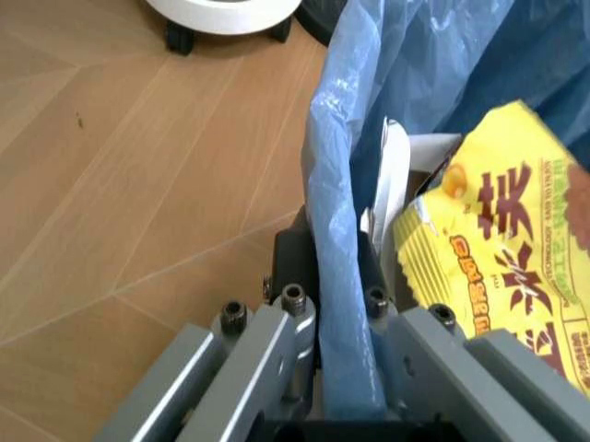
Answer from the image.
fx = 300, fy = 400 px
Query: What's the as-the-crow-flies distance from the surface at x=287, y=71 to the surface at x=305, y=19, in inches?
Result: 5.6 in
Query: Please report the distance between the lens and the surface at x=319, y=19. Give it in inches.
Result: 28.3 in
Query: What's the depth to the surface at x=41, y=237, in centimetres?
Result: 46.1 cm
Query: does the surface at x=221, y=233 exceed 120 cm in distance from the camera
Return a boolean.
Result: False
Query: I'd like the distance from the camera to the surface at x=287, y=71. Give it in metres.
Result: 0.684 m
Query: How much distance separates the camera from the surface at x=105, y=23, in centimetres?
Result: 67.1 cm
